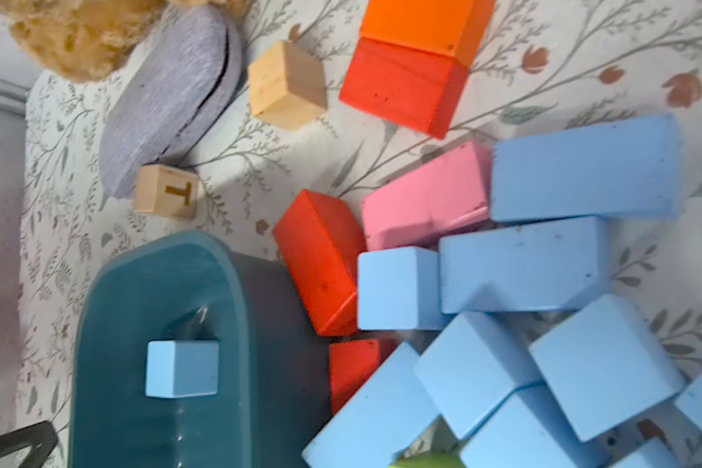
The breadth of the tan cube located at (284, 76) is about 4.0 centimetres.
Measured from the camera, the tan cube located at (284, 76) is 25.3 centimetres away.
